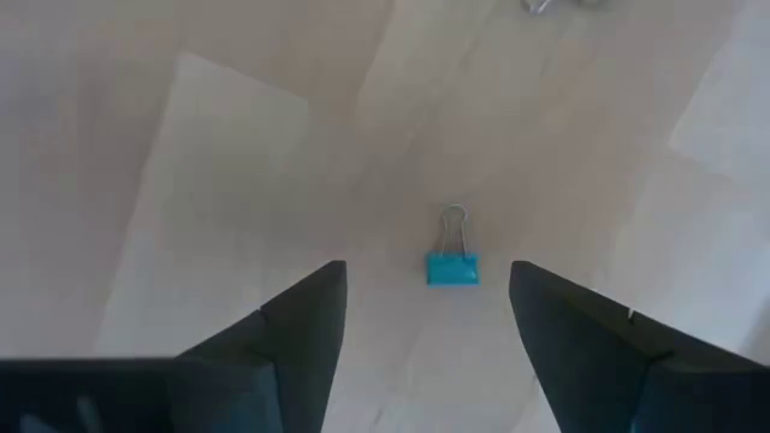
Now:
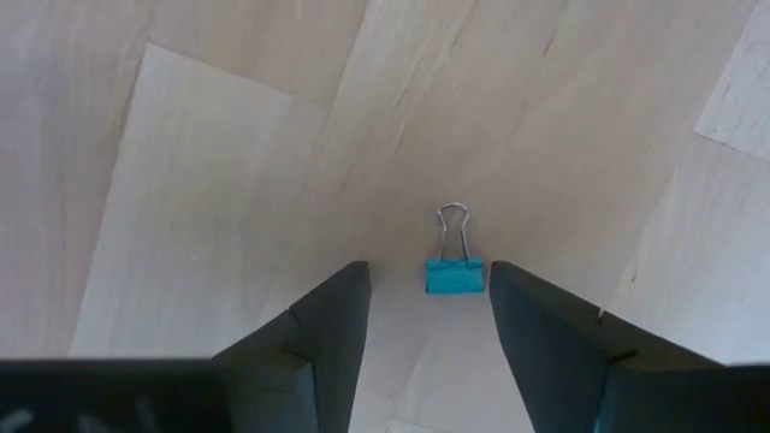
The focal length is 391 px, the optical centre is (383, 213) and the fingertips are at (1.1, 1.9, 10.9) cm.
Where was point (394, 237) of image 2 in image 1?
[397, 234]
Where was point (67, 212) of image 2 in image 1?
[101, 205]
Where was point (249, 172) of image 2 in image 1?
[270, 173]
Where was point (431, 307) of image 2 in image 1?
[431, 295]
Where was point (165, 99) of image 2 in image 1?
[197, 104]
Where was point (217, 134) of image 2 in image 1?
[242, 137]
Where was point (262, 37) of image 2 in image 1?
[287, 53]
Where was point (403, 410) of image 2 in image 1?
[398, 386]
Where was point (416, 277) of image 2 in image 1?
[417, 269]
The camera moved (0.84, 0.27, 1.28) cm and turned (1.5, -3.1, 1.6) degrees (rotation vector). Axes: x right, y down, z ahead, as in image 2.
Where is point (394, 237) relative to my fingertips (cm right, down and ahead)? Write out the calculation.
In image 1: (397, 234)
Lens distortion: small
Without the rotation = (397, 234) rotated by (-1.5, 3.1, -1.6) degrees = (419, 244)
Parallax in x = 419 - 394 = 25 px
Pixels from centre = 419 - 383 = 36 px
Depth = (focal length · move right - pixels from centre · move ahead) / parallax = (391 · 0.84 - 36 · 1.28) / 25 = (328.44 - 46.08) / 25 = 282.36 / 25 = 11.3 cm
Right of the camera = (x - centre x) · depth / focal length = (394 - 383) · 11.3 / 391 = 0.3 cm
Down from the camera = (y - centre y) · depth / focal length = (237 - 213) · 11.3 / 391 = 0.7 cm
Offset = (right, down, depth) - fingertips = (0.3, 0.7, 11.3) - (1.1, 1.9, 10.9) = (-0.8, -1.2, 0.4) cm
Between the fingers? maybe
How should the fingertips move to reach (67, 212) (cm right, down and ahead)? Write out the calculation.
In image 1: (101, 205)
Lens distortion: small
Without the rotation = (101, 205) rotated by (-1.5, 3.1, -1.6) degrees = (132, 223)
Parallax in x = 132 - 67 = 65 px
Pixels from centre = 132 - 383 = -251 px
Depth = (focal length · move right - pixels from centre · move ahead) / parallax = (391 · 0.84 - (-251) · 1.28) / 65 = (328.44 - (-321.28)) / 65 = 649.72 / 65 = 10.0 cm
Right of the camera = (x - centre x) · depth / focal length = (67 - 383) · 10.0 / 391 = -8.1 cm
Down from the camera = (y - centre y) · depth / focal length = (212 - 213) · 10.0 / 391 = 0.0 cm
Offset = (right, down, depth) - fingertips = (-8.1, 0.0, 10.0) - (1.1, 1.9, 10.9) = (-9.2, -1.9, -0.9) cm
Between the fingers? no
